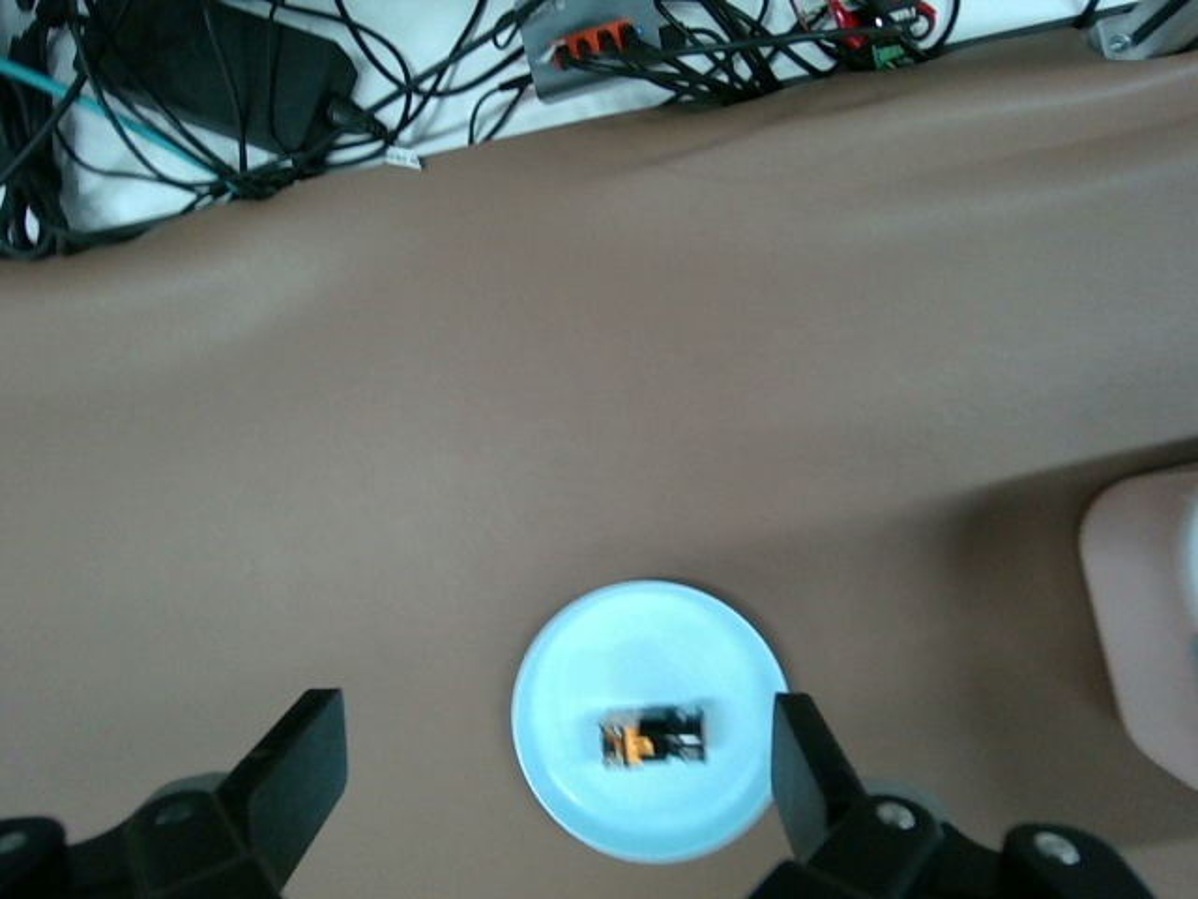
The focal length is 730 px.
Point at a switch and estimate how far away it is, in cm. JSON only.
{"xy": [654, 736], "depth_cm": 46.8}
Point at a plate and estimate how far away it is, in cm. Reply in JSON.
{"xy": [579, 665], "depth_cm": 49.8}
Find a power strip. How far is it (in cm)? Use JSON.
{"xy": [599, 36], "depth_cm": 49.8}
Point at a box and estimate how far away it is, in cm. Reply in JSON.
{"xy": [1144, 618], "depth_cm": 40.3}
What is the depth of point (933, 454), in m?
0.50
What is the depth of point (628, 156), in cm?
51.4
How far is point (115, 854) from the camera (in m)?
0.10
